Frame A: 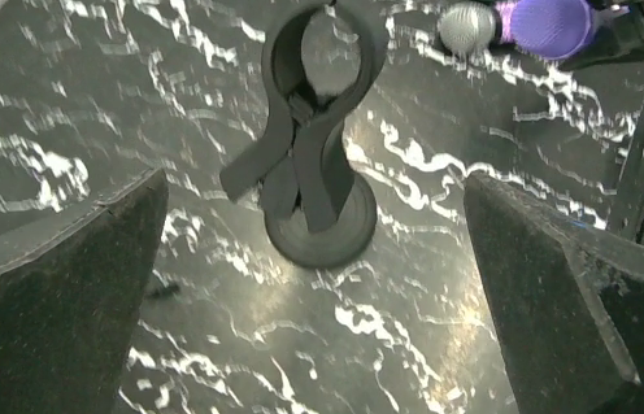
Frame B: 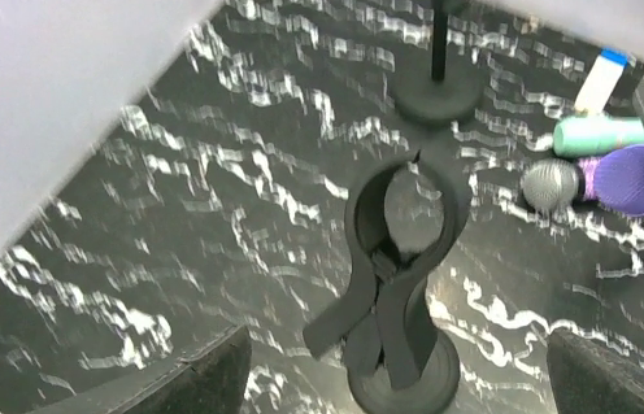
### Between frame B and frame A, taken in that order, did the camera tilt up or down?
Down.

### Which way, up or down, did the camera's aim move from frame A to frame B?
Up.

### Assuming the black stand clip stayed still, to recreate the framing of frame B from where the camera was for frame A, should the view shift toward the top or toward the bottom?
Toward the top.

